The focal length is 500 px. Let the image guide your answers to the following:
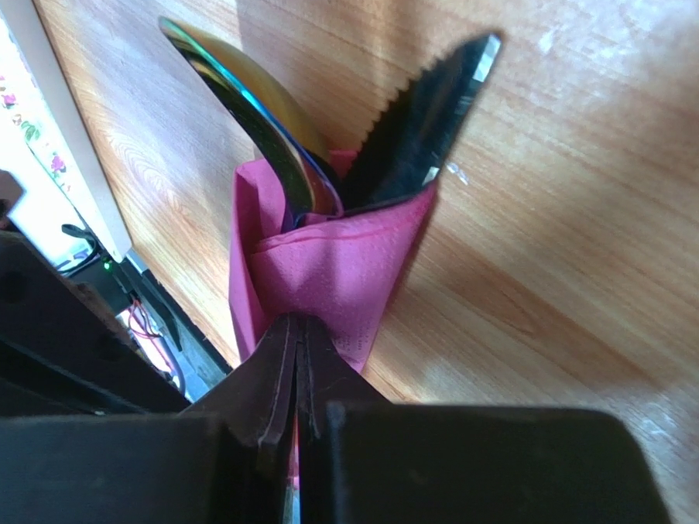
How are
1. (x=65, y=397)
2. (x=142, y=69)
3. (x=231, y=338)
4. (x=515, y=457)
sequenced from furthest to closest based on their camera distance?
(x=231, y=338) → (x=142, y=69) → (x=65, y=397) → (x=515, y=457)

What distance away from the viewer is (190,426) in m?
0.032

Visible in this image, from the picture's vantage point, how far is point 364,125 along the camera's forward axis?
8.9cm

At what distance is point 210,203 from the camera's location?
183mm

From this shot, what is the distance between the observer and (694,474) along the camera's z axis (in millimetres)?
78

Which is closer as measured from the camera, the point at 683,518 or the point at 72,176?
the point at 683,518

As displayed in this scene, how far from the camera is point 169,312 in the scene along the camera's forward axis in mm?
439

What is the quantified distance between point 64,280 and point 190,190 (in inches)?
3.13

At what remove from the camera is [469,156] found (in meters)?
0.075

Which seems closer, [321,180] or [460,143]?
[460,143]

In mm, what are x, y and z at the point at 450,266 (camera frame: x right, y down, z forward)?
(18, 1, 94)

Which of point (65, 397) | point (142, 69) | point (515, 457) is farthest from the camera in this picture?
point (142, 69)

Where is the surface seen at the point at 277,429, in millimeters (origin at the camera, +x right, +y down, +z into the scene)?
(-10, 23, 68)

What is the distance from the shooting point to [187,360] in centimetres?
48.7

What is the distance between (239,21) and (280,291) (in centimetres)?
6.6

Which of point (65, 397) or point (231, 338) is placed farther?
point (231, 338)

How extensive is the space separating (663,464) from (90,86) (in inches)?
9.73

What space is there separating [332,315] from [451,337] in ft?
0.108

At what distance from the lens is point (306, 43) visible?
0.289 ft

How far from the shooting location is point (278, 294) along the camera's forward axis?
0.135 meters

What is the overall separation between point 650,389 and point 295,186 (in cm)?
7.1

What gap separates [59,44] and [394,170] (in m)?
0.215

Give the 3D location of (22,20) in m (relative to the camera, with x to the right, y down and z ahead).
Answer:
(-0.151, -0.112, 0.215)
